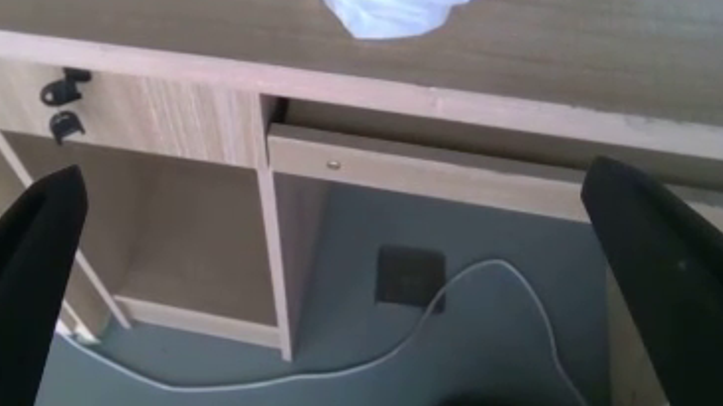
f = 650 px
please estimate depth for the point at (391, 193)
Give it in inches. -> 49.2 inches.
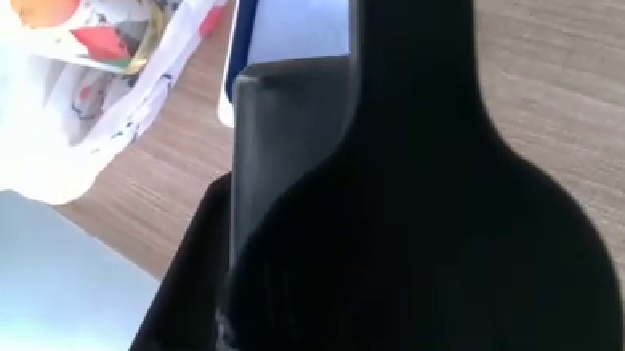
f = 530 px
please estimate depth for the scanner located at (294, 8)
Give it in inches. -> 10.3 inches.
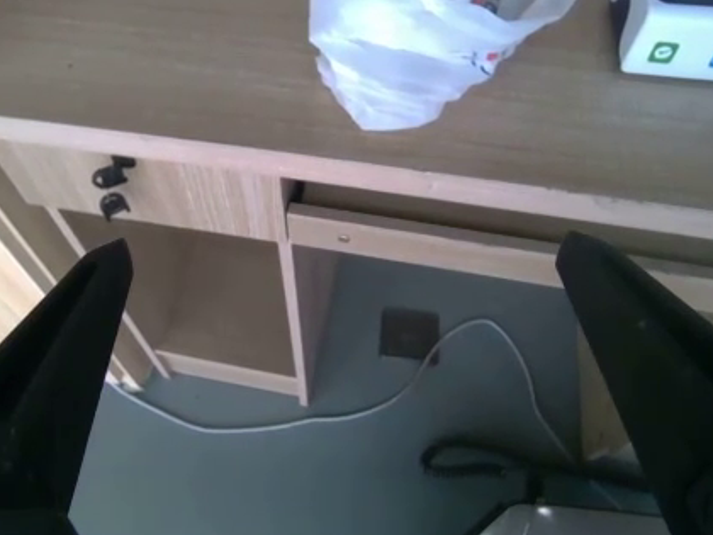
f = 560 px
please estimate depth for the bag located at (403, 63)
Give it in inches. -> 15.9 inches.
